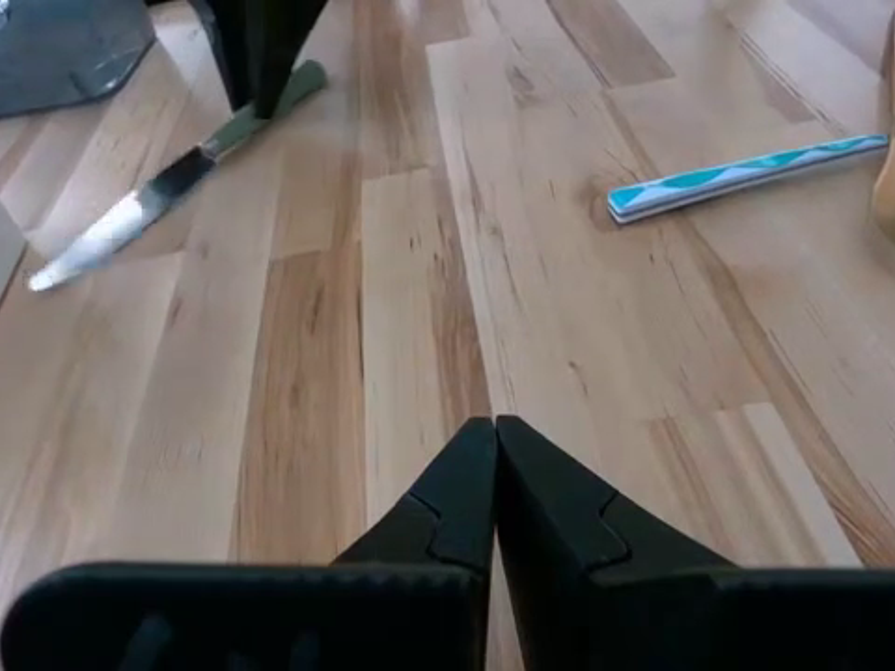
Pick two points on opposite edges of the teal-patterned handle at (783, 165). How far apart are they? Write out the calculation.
True span ≈ 12.2 cm
Edge pixels: (611, 209), (887, 139)
Span in pixels = √((887 - 611)² + (209 - 139)²) = 285 px
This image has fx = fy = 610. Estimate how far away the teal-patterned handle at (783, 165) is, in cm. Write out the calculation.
Depth = focal length × true span / span in pixels = 610 × 12.2 / 285 = 26.1 cm
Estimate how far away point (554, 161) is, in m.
0.28
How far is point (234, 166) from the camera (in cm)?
32.8
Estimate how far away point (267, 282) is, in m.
0.26
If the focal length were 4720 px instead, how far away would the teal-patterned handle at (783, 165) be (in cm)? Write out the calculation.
Depth = focal length × true span / span in pixels = 4720 × 12.2 / 285 = 202.0 cm
